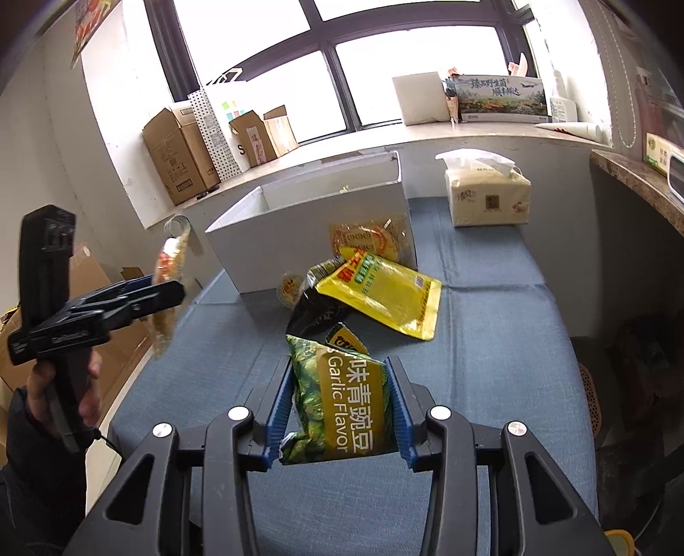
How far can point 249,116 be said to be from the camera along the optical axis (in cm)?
73.2

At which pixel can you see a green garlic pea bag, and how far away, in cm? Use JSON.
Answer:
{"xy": [342, 410], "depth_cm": 9.2}

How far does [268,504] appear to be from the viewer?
0.157 meters

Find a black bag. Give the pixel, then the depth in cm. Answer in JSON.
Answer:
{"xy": [316, 308], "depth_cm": 26.5}

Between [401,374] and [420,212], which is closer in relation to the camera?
[401,374]

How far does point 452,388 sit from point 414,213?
1.149 feet

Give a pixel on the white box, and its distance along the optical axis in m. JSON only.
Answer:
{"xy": [308, 239], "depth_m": 0.329}

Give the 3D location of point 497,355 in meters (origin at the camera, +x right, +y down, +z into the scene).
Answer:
(0.145, 0.054, 0.202)

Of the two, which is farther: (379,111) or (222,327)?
(379,111)

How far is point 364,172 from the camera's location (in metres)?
0.445

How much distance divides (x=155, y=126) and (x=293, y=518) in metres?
1.182

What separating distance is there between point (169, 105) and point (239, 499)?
1104mm

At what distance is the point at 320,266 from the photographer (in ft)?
0.944

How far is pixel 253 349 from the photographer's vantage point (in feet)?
1.002

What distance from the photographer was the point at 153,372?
0.324m

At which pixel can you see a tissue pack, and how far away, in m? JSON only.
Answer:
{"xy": [487, 197], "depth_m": 0.331}

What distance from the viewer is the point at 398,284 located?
273 mm

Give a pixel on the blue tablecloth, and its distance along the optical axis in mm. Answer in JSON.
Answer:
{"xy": [491, 342], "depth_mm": 214}

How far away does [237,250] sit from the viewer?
1.183ft

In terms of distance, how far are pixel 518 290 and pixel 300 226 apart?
27.4cm

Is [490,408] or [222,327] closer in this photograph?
[490,408]

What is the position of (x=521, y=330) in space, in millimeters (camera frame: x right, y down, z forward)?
(180, 33, 210)

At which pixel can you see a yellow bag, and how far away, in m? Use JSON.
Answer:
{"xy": [384, 294], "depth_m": 0.266}
